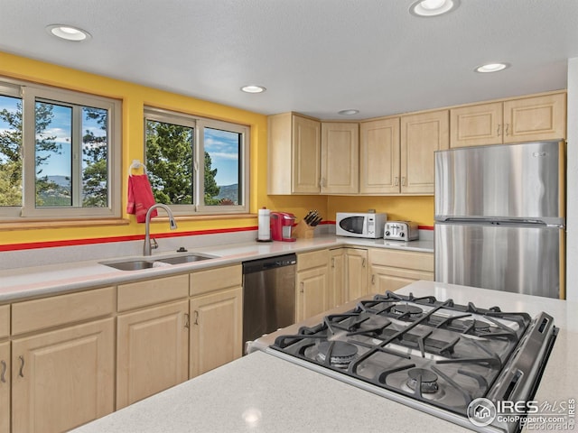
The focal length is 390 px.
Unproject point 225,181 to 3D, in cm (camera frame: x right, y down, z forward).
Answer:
(-60, -33, 365)

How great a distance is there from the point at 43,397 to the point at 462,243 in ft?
9.14

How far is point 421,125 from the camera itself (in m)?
3.56

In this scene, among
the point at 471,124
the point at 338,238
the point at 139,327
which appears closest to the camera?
the point at 139,327

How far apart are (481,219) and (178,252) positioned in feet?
7.54

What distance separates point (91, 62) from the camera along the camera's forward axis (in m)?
2.36

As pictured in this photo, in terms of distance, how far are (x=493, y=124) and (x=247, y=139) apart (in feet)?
7.12

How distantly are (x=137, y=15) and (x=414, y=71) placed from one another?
1.68 metres

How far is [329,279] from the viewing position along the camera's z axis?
3518 mm

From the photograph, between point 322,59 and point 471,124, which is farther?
point 471,124

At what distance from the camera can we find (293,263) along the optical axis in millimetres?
3131

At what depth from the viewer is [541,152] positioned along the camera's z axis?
103 inches

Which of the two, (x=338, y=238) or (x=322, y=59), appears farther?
(x=338, y=238)

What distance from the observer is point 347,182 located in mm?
3994

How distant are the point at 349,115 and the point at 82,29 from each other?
245 centimetres

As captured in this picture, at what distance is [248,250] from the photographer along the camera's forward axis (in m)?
3.08

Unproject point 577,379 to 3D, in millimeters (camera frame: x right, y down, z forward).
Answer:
(599, 338, 803)

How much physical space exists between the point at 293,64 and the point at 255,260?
4.47 feet

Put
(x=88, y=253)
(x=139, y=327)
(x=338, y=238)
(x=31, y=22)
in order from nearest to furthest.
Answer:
(x=31, y=22), (x=139, y=327), (x=88, y=253), (x=338, y=238)

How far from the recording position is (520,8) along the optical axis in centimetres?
170

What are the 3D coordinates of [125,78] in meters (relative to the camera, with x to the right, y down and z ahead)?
(-1.12, -0.95, 2.66)

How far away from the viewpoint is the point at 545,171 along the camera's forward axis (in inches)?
102

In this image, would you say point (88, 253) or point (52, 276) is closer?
point (52, 276)
